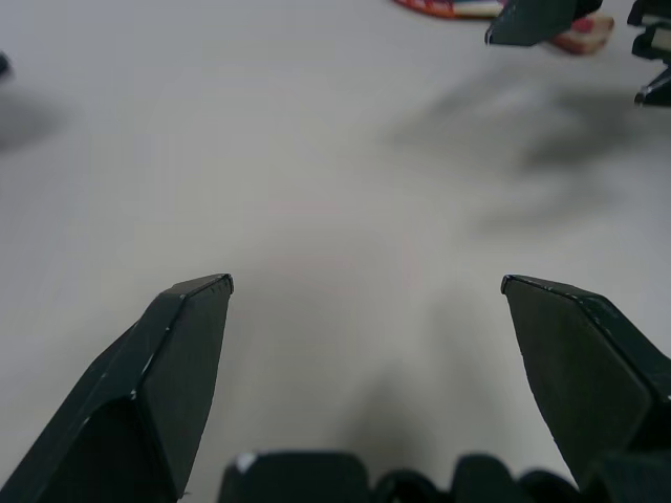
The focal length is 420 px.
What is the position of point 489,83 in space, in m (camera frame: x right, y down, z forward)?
(0.105, -0.119, 0.281)

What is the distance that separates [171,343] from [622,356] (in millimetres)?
71

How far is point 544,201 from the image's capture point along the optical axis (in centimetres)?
20.1

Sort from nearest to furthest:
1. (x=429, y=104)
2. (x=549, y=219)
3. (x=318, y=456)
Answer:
(x=318, y=456) < (x=549, y=219) < (x=429, y=104)

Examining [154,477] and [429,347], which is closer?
[154,477]

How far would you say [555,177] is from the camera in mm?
214

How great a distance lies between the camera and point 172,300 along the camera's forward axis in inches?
2.94

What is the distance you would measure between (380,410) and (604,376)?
0.072 meters

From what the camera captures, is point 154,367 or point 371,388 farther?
point 371,388

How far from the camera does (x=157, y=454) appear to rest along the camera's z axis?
6.2 centimetres

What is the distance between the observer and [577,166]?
0.728ft

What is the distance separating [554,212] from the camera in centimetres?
19.6

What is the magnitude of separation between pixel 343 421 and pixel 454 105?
0.212 m

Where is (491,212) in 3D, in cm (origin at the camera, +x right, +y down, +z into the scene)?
(7.3, -2.0, 19.3)

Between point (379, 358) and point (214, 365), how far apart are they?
64mm

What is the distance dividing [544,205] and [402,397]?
12.7 centimetres

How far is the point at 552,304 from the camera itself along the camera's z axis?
83mm

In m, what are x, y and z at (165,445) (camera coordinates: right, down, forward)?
(-0.027, 0.030, 0.063)

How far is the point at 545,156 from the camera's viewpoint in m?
0.226

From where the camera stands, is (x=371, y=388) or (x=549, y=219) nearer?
(x=371, y=388)

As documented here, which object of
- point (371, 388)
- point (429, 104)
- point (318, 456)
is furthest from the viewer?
point (429, 104)

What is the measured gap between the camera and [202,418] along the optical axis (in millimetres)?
77

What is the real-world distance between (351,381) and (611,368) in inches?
3.12
